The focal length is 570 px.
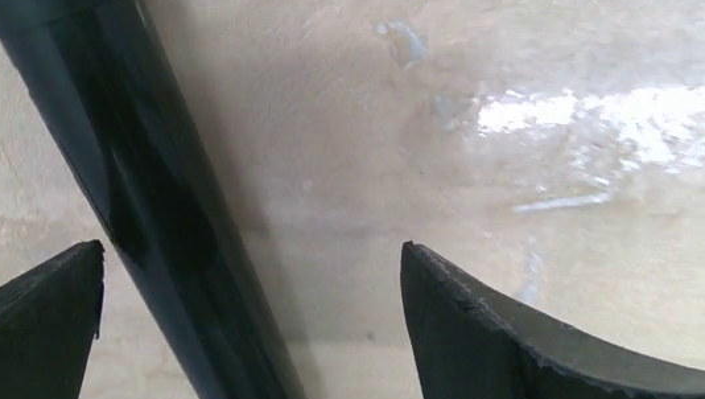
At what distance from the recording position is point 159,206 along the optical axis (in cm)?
13.9

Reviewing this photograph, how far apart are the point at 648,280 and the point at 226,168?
0.424ft

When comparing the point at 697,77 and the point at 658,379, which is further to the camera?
the point at 697,77

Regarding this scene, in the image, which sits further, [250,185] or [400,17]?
[250,185]

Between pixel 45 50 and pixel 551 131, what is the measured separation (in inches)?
5.07

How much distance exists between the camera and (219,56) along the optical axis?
0.15 metres

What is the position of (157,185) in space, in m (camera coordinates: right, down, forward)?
(-0.049, -0.003, 0.137)

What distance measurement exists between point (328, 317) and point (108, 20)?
118 millimetres

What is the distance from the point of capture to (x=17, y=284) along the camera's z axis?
10.4 cm

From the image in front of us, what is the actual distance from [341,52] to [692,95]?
90 mm

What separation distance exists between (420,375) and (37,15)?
116mm

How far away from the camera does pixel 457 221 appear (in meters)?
0.17

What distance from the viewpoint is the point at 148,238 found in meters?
0.14

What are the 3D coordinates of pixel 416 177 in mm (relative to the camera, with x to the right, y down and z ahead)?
(18, -7, 167)

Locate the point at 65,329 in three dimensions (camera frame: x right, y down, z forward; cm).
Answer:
(-6.1, 2.8, 11.6)

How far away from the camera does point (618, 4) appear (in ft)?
0.47

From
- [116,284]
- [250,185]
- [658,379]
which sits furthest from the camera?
[116,284]

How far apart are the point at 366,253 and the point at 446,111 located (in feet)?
0.17

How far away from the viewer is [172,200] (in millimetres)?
140

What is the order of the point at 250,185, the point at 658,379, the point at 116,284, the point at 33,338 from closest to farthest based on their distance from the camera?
the point at 658,379, the point at 33,338, the point at 250,185, the point at 116,284

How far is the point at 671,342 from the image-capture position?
0.625 feet

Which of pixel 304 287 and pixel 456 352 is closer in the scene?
pixel 456 352

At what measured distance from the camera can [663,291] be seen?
18.1cm
